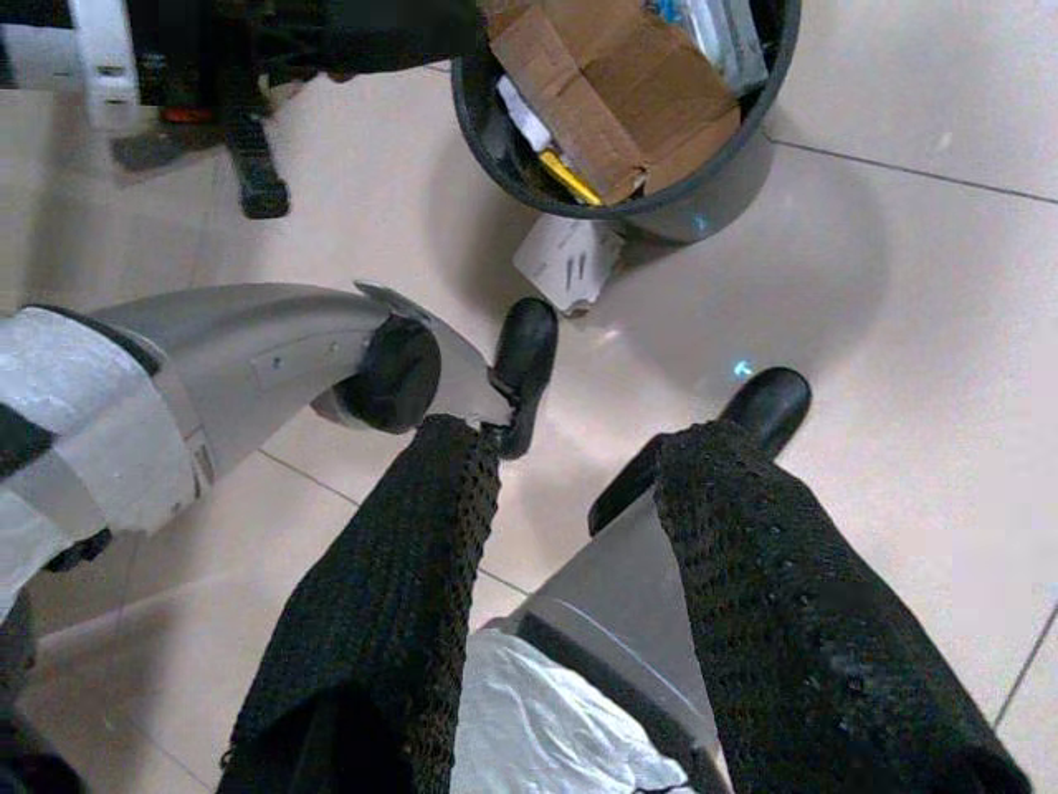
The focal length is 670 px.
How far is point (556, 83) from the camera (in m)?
0.525
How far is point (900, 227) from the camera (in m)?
0.600
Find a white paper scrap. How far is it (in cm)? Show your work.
Pixel: (566, 262)
Opposite edges: (530, 232), (605, 282)
Apparent size = √((605 − 530)² + (282 − 232)²) = 90 px
Real size ≈ 9.3 cm
Depth = focal length × real size ÷ apparent size = 670 × 9.3 ÷ 90 = 69.2 cm
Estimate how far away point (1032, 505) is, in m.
0.571
